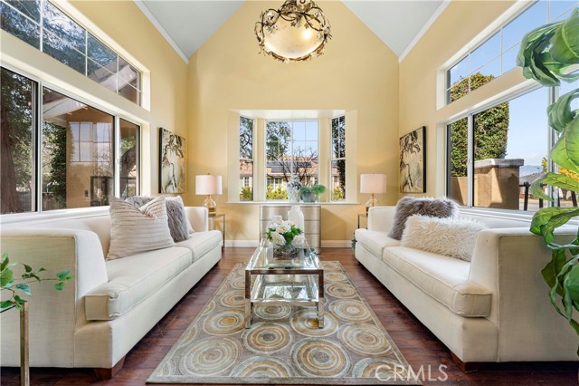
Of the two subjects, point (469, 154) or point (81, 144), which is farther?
point (469, 154)

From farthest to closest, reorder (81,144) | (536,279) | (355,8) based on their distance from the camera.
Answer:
(355,8)
(81,144)
(536,279)

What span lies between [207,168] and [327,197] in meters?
2.27

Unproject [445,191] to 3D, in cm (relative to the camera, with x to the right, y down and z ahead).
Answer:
(210, -2, 342)

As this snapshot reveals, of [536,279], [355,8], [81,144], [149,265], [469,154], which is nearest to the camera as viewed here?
[536,279]

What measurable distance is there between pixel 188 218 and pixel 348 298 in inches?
84.4

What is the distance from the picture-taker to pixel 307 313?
2.04m

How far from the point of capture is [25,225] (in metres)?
1.82

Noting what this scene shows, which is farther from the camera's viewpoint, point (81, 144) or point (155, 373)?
point (81, 144)

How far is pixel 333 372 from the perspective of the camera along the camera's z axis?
1408mm

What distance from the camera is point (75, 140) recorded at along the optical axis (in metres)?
2.43

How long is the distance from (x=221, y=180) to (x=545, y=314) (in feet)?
12.5

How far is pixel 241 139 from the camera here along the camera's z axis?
479 centimetres

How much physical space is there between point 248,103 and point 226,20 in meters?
1.43

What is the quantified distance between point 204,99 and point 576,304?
15.9 ft

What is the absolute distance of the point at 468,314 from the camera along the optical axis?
54.7 inches

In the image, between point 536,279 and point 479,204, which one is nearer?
point 536,279

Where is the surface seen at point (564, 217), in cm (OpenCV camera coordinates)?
(133, 12, 123)

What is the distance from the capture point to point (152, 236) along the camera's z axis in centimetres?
220

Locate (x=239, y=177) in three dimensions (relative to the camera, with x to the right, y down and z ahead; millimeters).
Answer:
(-933, -294, 4730)

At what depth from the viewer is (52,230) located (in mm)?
1372

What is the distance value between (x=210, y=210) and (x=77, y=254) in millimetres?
2853

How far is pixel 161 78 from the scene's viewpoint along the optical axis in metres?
3.72
